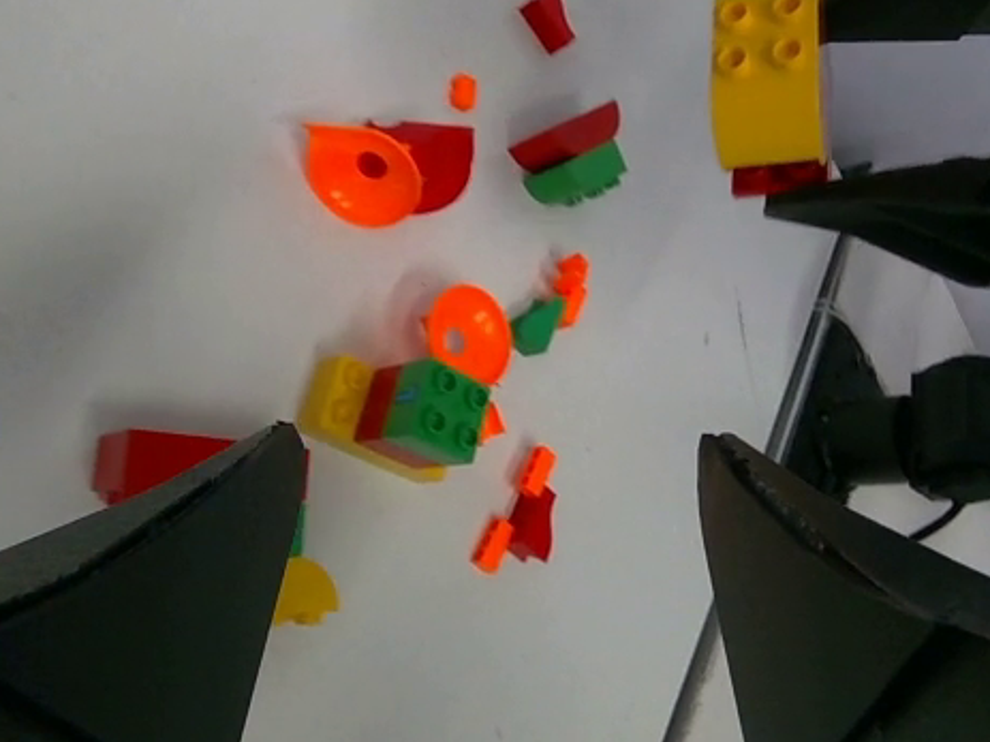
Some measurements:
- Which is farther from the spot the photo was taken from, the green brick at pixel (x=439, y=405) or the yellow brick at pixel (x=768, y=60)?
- the green brick
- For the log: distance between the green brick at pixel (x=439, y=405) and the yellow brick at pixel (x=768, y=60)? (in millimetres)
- 163 millimetres
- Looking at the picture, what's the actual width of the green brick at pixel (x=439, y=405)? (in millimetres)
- 34 millimetres
